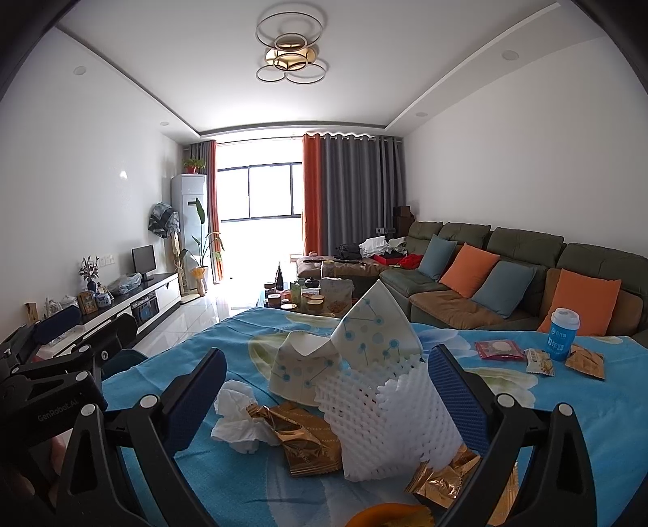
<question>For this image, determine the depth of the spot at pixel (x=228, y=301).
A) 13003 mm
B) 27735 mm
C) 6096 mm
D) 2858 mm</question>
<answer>D)</answer>
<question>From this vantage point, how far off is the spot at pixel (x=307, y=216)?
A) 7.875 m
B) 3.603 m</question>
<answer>B)</answer>
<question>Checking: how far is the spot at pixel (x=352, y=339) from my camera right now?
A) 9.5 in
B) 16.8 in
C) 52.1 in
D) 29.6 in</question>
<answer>A)</answer>
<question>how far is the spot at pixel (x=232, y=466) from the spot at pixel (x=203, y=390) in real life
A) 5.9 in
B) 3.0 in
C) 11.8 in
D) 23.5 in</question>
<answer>A)</answer>
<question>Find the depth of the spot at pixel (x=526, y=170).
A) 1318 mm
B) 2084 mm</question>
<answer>A)</answer>
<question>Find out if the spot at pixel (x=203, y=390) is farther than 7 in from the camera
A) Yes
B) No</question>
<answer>B)</answer>
